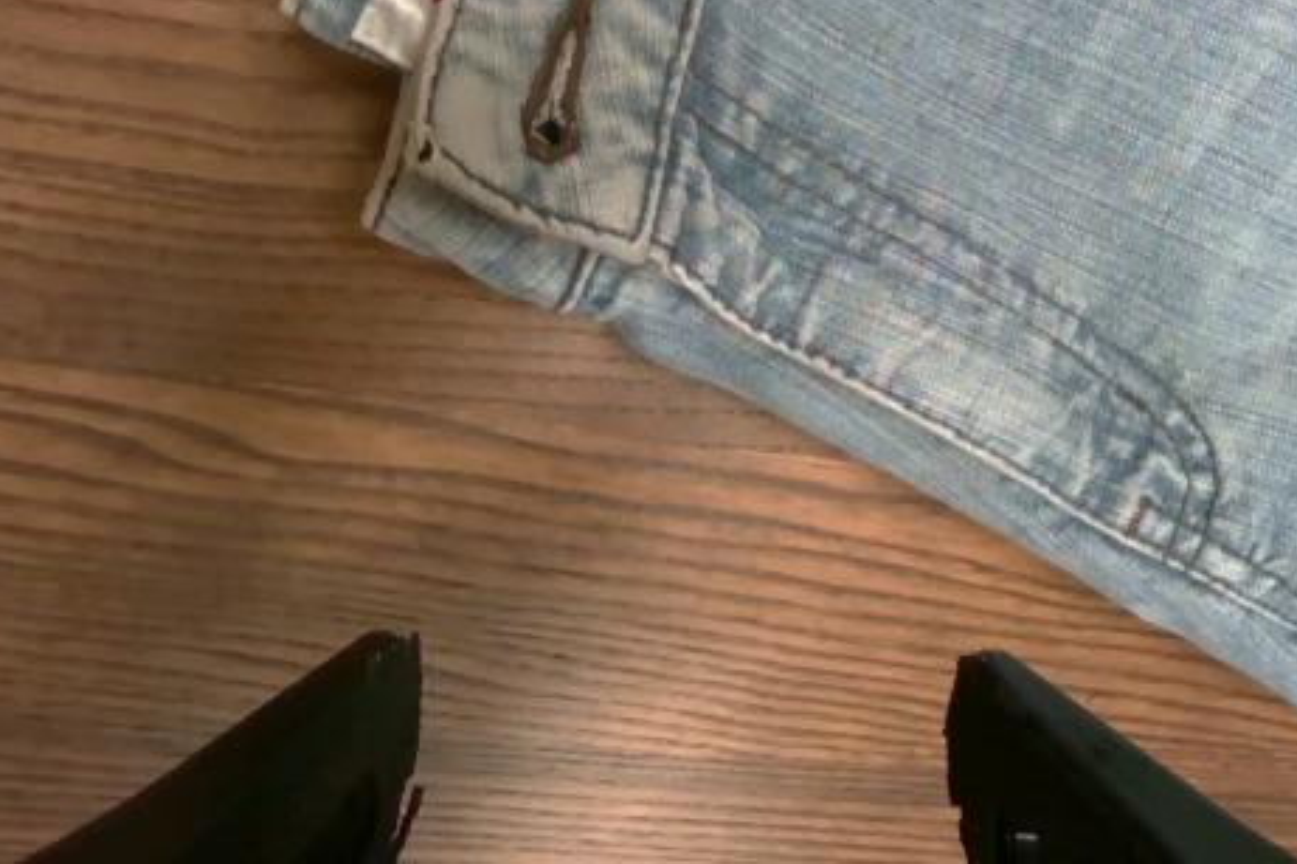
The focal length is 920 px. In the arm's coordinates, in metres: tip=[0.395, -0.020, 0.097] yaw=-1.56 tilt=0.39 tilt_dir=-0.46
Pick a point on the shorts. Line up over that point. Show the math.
Shorts: pixel (1140, 187)
Spot straight below the gripper: (600, 460)
Gap right in the picture: about 0.101 m
Gap up in the picture: about 0.058 m
Picture right, in the arm's axes = (cos(yaw), sin(yaw)) = (cos(-1.56), sin(-1.56)) = (0.011, -1.000)
Picture up, in the arm's axes = (-sin(yaw), cos(yaw)) = (1.000, 0.011)
Move = gap right * picture right + gap up * picture up = 0.101 * (0.011, -1.000) + 0.058 * (1.000, 0.011) = (0.059, -0.100) m
Goal = tip + move = (0.395, -0.020) + (0.059, -0.100) = (0.454, -0.120) m
Length of the move = sqrt(0.059^2 + (-0.100)^2) = 0.116 m
Already lined up (within 0.02 m)? 0.116 >= 0.02, so no
